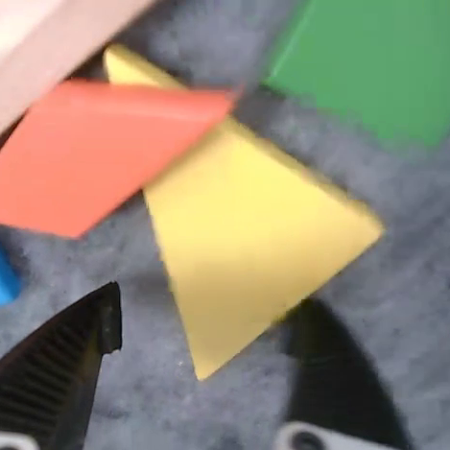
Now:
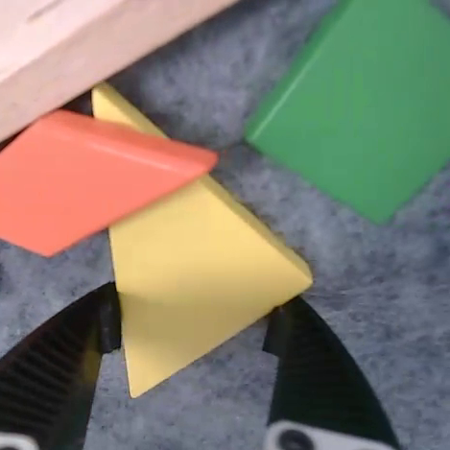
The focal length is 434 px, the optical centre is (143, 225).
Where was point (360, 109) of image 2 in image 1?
[390, 23]
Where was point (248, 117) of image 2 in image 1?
[265, 57]
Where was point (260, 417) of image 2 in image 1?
hidden
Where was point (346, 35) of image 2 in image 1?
out of view
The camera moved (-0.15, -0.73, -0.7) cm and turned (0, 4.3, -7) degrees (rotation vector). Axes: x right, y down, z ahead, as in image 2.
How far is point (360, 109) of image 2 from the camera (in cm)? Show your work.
In image 1: (390, 23)
Lens distortion: small
Without the rotation = (390, 23) rotated by (0, -4.3, 7) degrees = (370, 60)
Disparity in y = 60 - 109 = -49 px
Pixels from centre = 60 - 225 = -165 px
Depth = (focal length * move down - pixels from centre * move ahead) / disparity = (434 * (-0.73) - (-165) * (-0.7)) / (-49) = (-316.82 - 115.5) / (-49) = -432.32 / (-49) = 8.8 cm
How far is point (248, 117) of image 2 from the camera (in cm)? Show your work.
In image 1: (265, 57)
Lens distortion: small
Without the rotation = (265, 57) rotated by (0, -4.3, 7) degrees = (250, 74)
Disparity in y = 74 - 117 = -43 px
Pixels from centre = 74 - 225 = -151 px
Depth = (focal length * move down - pixels from centre * move ahead) / disparity = (434 * (-0.73) - (-151) * (-0.7)) / (-43) = (-316.82 - 105.7) / (-43) = -422.52 / (-43) = 9.8 cm
